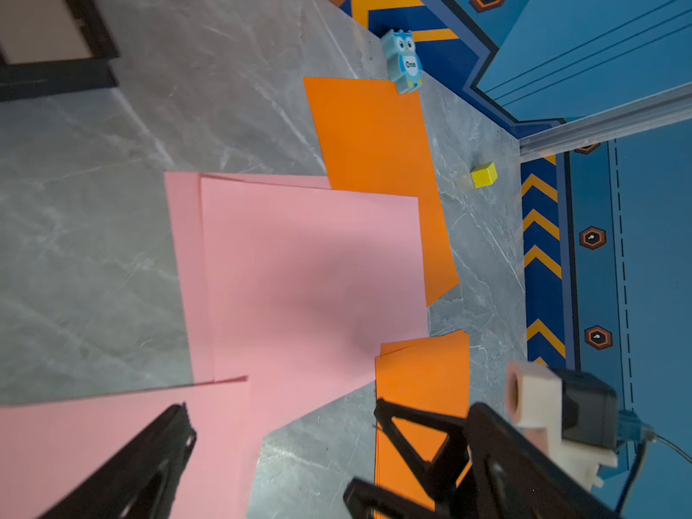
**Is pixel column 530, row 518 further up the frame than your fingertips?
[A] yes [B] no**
B

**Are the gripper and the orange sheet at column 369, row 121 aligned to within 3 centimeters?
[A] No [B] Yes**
A

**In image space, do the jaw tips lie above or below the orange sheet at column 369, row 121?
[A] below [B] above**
A

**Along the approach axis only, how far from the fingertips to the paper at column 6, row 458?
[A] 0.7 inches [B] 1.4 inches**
B

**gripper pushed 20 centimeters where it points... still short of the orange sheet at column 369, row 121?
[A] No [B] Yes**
B

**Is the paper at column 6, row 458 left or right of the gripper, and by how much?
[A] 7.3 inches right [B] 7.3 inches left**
B

